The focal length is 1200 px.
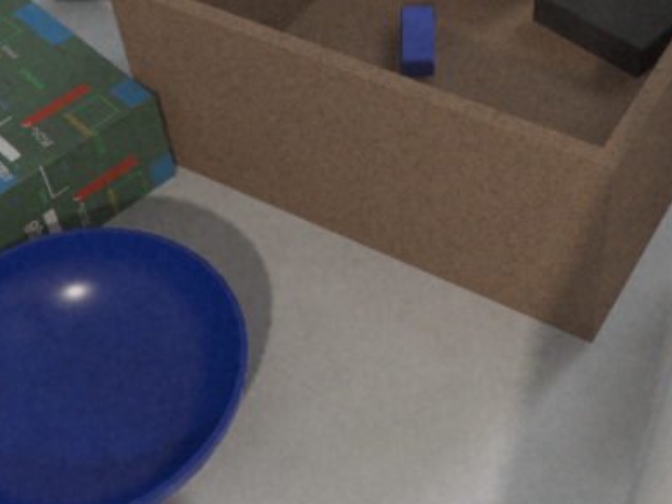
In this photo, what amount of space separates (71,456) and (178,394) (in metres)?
0.054

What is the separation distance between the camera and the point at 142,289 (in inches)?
22.79

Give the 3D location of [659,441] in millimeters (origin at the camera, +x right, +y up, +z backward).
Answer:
(64, -38, -239)

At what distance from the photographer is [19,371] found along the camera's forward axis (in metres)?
0.572

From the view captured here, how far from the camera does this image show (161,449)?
54.0 centimetres

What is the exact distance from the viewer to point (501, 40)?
2.272 ft

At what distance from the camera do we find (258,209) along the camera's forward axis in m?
0.630

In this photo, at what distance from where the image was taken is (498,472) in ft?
1.717

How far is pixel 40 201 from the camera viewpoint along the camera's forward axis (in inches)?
23.23

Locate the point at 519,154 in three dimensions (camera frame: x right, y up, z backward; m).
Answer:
(0.076, 0.040, -0.492)

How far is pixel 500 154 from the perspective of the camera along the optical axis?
498mm

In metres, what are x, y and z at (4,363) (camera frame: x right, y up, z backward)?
(-0.155, -0.052, -0.570)

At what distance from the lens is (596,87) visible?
2.171 feet
